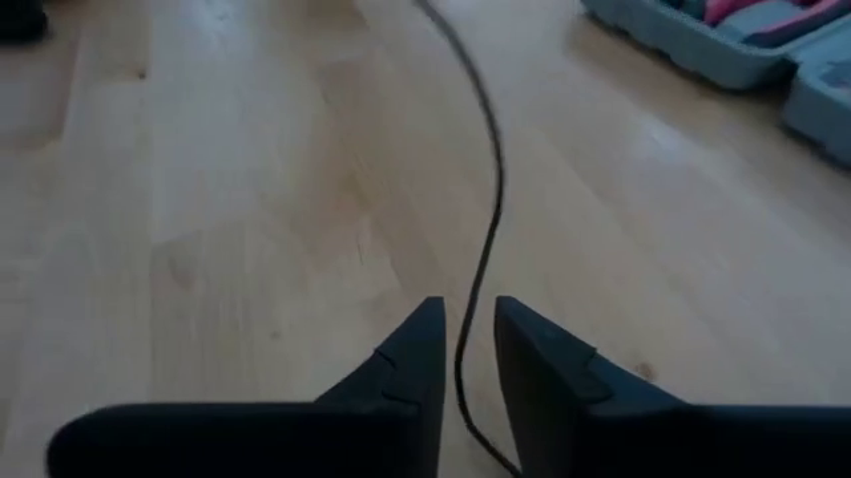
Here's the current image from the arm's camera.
The gripper's remaining advance to be level with the grey tool kit is 11.9 centimetres.
Lining the jaws up with the grey tool kit requires a translation of 14.7 centimetres right and 7.1 centimetres up.
